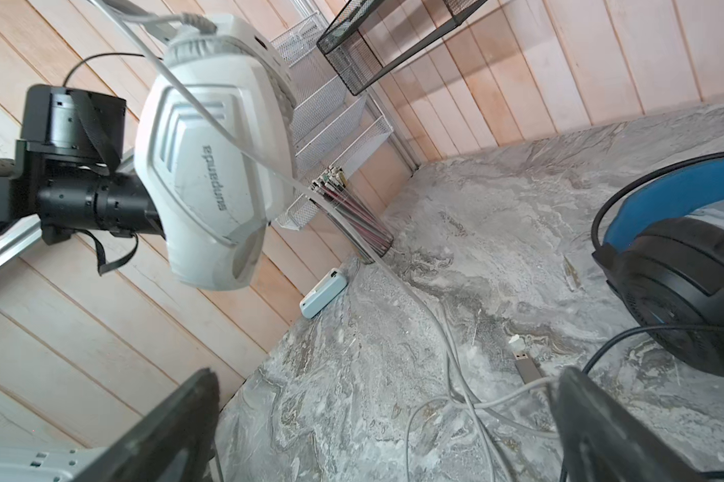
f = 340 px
**Estimate the straight-line distance from the gripper tips to the black headset. (Unit: inches) Leave out the unit.**
9

